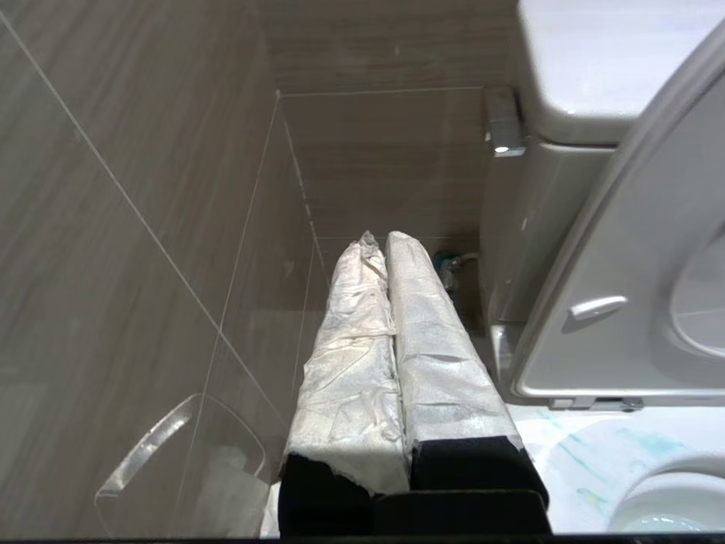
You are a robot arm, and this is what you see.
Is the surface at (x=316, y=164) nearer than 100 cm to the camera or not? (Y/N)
Y
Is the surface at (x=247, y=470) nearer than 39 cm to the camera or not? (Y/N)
N
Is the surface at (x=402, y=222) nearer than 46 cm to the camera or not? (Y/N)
N
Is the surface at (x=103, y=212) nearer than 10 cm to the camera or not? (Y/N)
N
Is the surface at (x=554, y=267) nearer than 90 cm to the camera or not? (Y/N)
Y
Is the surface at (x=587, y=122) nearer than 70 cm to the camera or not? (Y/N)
Y
